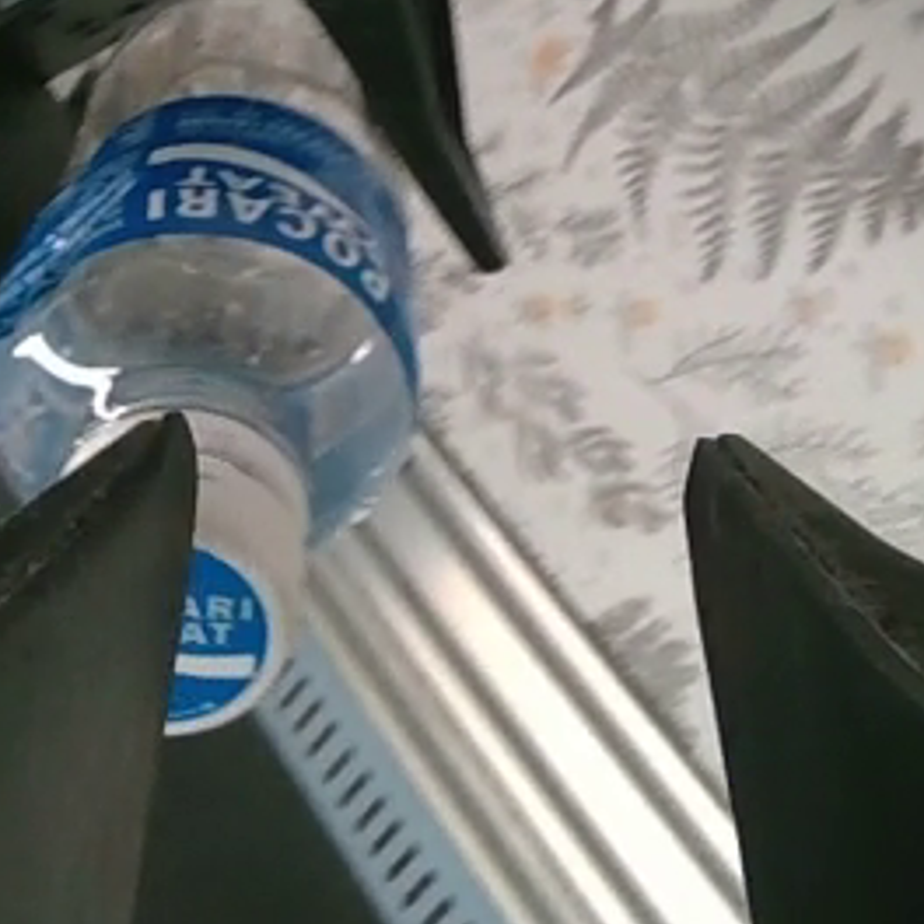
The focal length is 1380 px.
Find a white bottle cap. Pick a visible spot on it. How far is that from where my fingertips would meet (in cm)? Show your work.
Where the fingertips would meet: pixel (438, 452), depth ≈ 14.9 cm
White bottle cap: pixel (250, 540), depth ≈ 15.7 cm
Ahead = object depth − fingertip depth = 15.7 − 14.9 = 0.8 cm
Right of the fingertips ≈ -2.2 cm
Down from the fingertips ≈ 1.1 cm
Distance = √(ahead² + right² + down²) = √(0.8² + (-2.2)² + 1.1²) = 2.6 cm
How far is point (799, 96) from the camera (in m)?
0.464
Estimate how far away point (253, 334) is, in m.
0.186
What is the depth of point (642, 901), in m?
0.445
